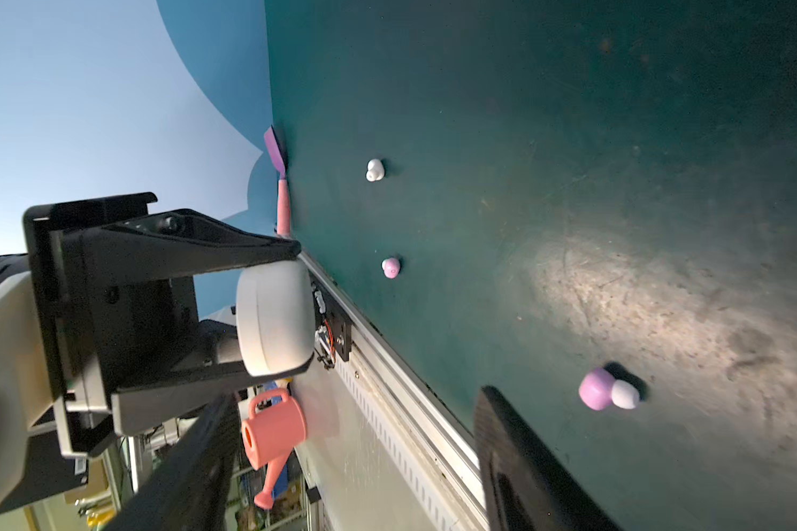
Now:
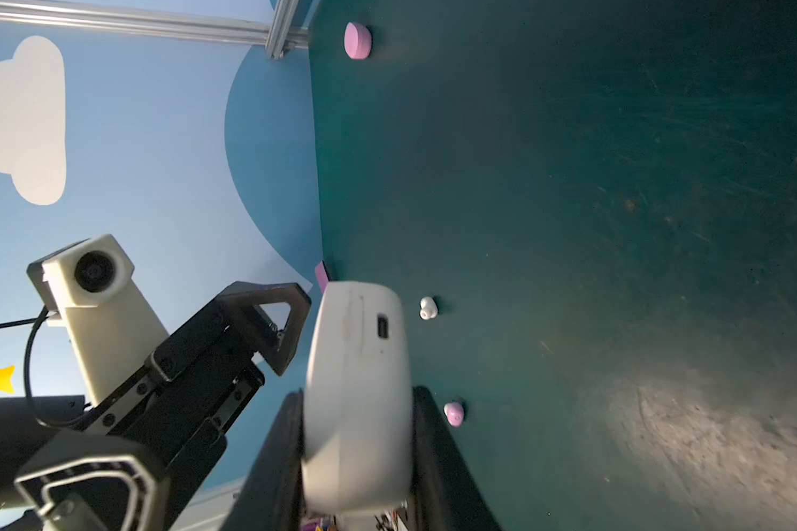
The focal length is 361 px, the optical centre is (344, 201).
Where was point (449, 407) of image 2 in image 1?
[386, 262]
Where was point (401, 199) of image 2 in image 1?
[356, 50]
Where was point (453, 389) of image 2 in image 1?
[392, 247]
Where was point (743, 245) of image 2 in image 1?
[718, 86]
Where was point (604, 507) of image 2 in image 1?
[512, 339]
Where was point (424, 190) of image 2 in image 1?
[382, 38]
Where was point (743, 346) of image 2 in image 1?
[682, 195]
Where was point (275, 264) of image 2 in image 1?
[216, 127]
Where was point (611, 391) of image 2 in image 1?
[540, 243]
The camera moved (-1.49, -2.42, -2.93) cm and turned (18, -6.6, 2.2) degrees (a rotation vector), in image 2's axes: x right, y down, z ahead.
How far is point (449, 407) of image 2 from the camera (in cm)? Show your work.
Match in image 1: (386, 262)
Lens distortion: small, but non-square pixels can throw off triangulation
Depth ≈ 36.4 cm
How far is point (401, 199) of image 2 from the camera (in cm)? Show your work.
Match in image 1: (356, 50)
Lens distortion: small, but non-square pixels can throw off triangulation
Depth ≈ 45.7 cm
